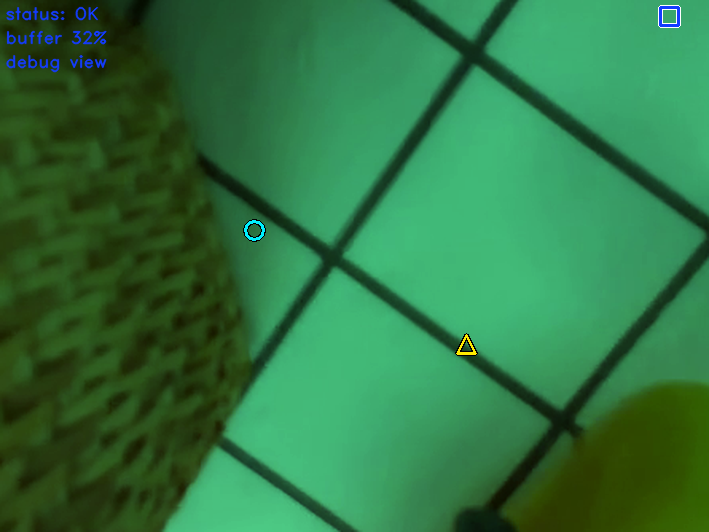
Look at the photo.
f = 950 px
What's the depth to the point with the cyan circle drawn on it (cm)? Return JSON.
{"answer_cm": 17.4}
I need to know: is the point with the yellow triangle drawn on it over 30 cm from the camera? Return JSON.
{"answer": false}
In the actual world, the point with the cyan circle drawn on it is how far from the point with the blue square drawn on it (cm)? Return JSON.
{"answer_cm": 7.9}
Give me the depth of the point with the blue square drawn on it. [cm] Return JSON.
{"answer_cm": 16.1}
